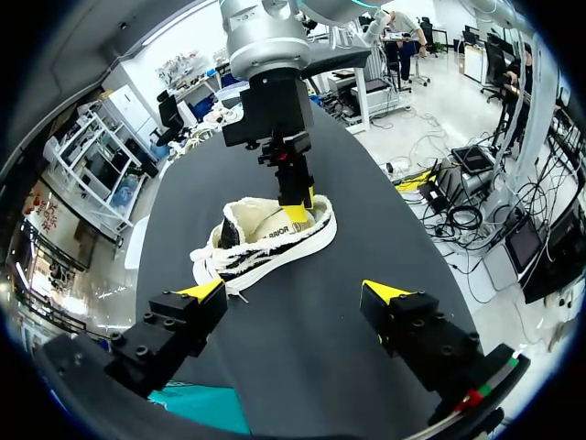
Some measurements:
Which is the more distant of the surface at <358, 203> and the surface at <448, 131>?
The surface at <448, 131>
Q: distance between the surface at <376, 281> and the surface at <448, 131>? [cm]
Around 188.7 centimeters
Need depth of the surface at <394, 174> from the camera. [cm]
Around 119.0 centimeters
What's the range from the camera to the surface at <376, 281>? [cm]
Around 24.2 centimeters
